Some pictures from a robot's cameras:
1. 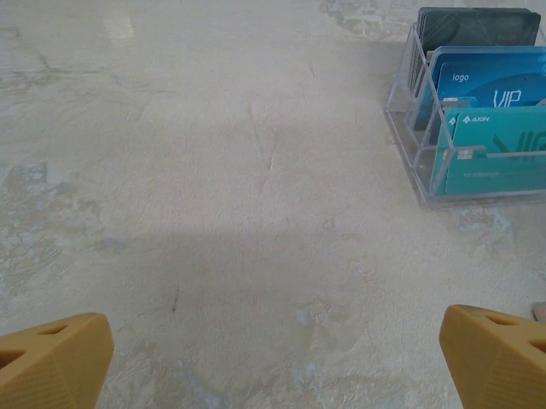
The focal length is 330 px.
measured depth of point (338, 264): 207 mm
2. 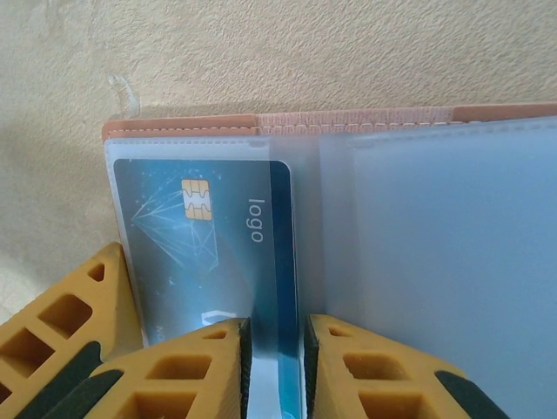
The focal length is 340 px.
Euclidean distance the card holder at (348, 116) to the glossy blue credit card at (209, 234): 47 mm
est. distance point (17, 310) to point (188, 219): 143 mm
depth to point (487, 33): 65 mm
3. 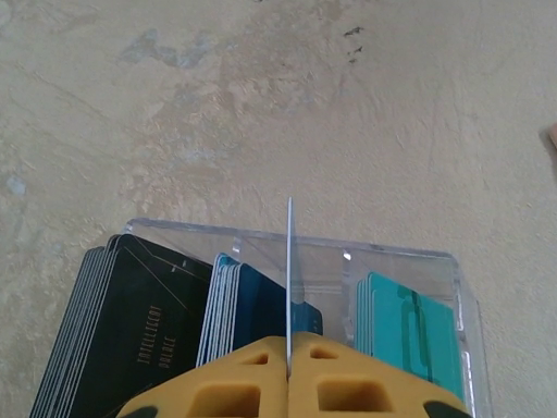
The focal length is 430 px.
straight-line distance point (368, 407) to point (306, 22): 239 mm
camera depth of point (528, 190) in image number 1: 237 mm
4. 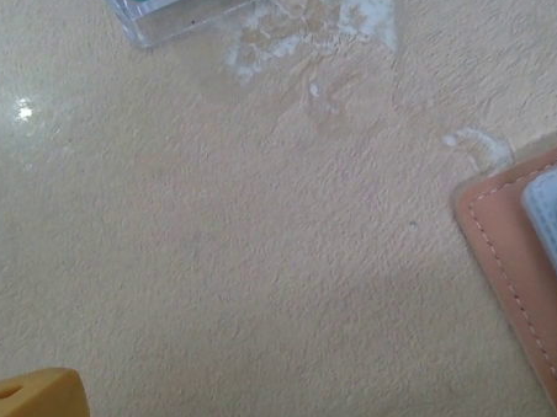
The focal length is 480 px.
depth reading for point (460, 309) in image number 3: 165 mm
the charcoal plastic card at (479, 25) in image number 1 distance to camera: 228 mm
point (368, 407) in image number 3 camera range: 73 mm
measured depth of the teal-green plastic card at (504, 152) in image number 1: 223 mm
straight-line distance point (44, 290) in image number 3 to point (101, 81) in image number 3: 131 mm
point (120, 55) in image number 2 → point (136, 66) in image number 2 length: 7 mm
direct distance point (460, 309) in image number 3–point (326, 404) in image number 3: 111 mm
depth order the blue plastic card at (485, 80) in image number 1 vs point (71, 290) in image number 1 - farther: the blue plastic card at (485, 80) in image number 1
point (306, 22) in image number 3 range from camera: 259 mm
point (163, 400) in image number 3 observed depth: 67 mm
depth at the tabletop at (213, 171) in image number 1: 233 mm
